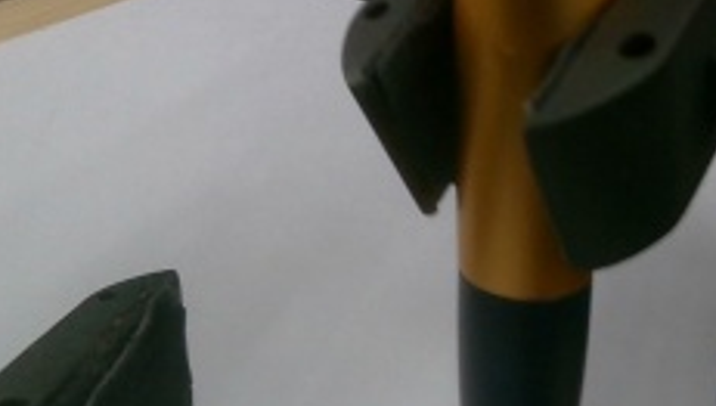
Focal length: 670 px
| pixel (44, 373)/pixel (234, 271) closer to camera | Pixel (44, 373) |
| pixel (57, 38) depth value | 440 mm |
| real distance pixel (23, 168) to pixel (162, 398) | 262 mm |
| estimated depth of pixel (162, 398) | 100 mm |
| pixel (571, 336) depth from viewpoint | 65 mm |
